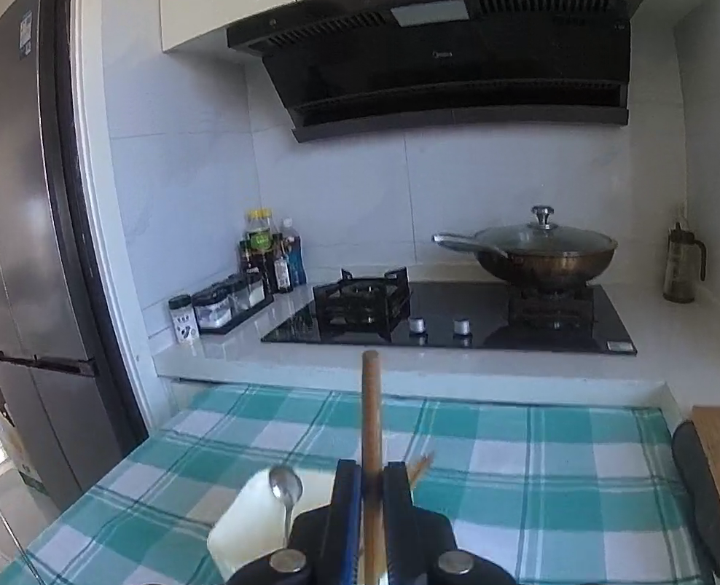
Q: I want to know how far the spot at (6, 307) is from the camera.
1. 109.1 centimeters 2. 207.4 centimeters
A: 1
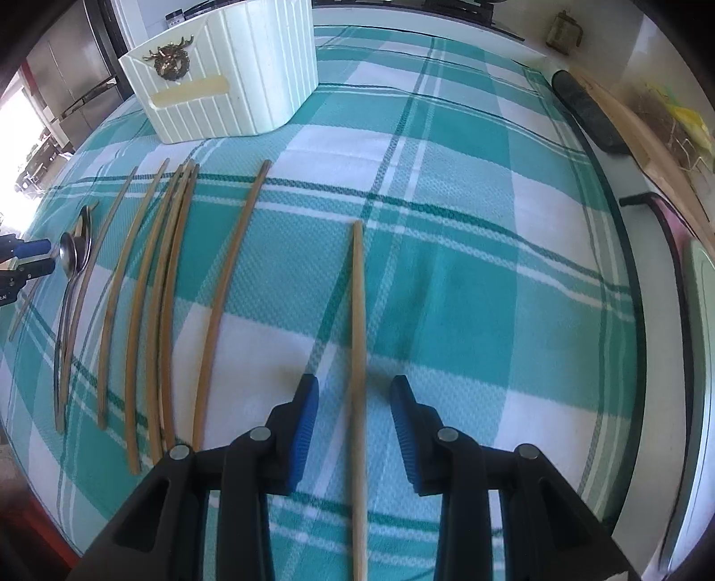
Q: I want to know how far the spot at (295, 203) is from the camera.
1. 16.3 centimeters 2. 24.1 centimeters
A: 1
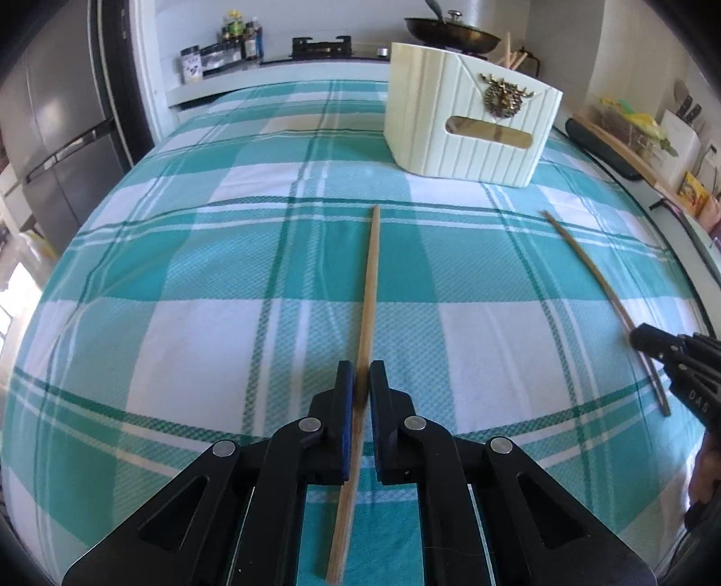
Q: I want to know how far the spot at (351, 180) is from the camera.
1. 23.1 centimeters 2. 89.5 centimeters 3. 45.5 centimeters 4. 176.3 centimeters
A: 1
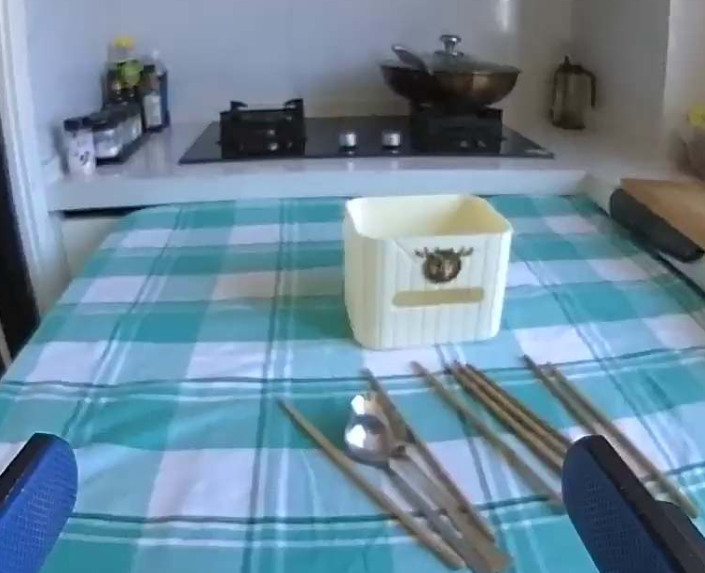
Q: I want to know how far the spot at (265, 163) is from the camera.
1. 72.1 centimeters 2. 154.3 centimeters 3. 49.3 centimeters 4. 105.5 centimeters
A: 4
